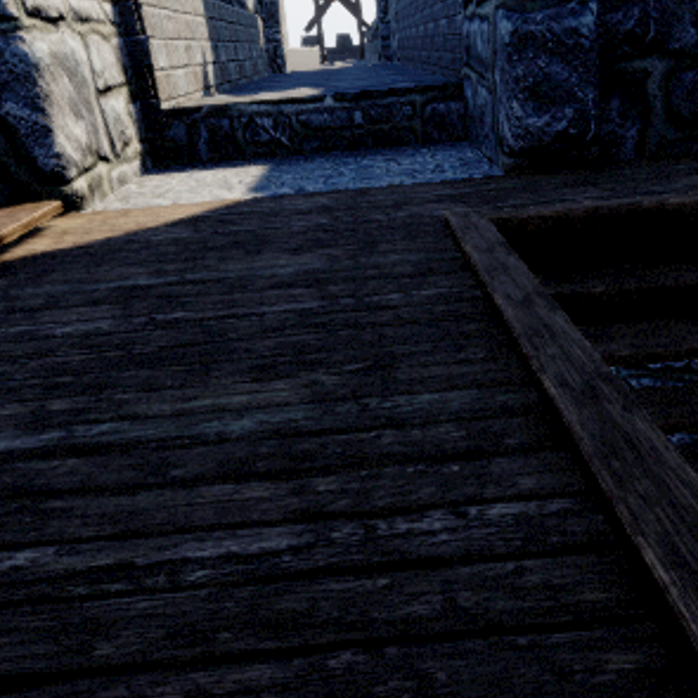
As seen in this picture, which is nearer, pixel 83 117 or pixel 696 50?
pixel 696 50

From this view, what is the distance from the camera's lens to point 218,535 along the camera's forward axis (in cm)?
144

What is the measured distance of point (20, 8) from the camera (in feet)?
15.8

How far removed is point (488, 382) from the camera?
202 centimetres

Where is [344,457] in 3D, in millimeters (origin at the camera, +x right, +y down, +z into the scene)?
(-7, 255, 1684)

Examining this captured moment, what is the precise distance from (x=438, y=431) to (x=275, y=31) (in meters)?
23.5

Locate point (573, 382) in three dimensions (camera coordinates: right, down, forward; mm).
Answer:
(538, 90, 1780)

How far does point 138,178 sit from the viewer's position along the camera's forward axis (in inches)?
261

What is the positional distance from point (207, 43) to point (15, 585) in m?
9.23

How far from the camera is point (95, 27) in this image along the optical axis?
6.12m

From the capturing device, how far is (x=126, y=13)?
680 centimetres

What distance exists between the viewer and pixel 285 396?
2.05 metres

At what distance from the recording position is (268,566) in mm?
1325

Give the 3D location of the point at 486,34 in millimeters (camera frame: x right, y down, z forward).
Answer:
(969, -2102, 5573)

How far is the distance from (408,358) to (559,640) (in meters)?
1.23

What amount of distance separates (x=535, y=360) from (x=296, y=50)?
29.2 meters

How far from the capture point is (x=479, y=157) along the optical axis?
6.08 meters

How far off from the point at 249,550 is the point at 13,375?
1379 mm

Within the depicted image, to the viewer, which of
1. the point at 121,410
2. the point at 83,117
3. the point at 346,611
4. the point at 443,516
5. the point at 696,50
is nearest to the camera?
the point at 346,611

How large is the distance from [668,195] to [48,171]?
3.63 meters

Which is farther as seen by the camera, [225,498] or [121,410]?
[121,410]

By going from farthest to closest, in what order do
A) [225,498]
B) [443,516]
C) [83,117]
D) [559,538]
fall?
[83,117] > [225,498] > [443,516] > [559,538]

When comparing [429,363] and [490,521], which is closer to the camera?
[490,521]
